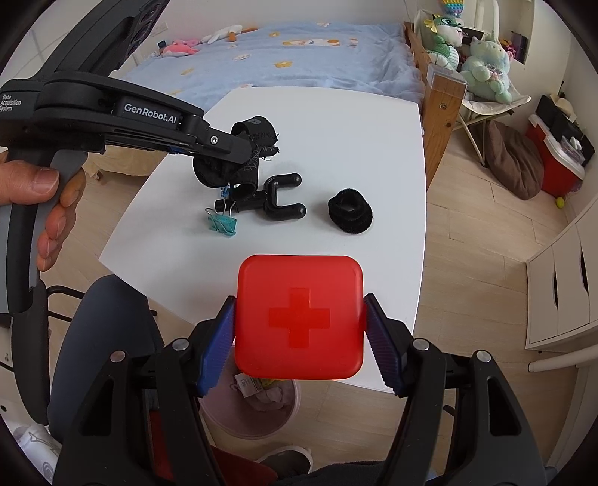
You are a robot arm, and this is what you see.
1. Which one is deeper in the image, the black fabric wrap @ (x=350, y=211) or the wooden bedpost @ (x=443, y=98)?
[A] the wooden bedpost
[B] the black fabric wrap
[A] the wooden bedpost
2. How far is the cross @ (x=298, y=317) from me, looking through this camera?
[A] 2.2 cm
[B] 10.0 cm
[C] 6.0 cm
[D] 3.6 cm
[B] 10.0 cm
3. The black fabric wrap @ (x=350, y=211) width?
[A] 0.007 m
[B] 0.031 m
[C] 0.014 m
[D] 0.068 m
[B] 0.031 m
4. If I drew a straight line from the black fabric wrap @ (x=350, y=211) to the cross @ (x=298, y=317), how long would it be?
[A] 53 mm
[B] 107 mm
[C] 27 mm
[B] 107 mm
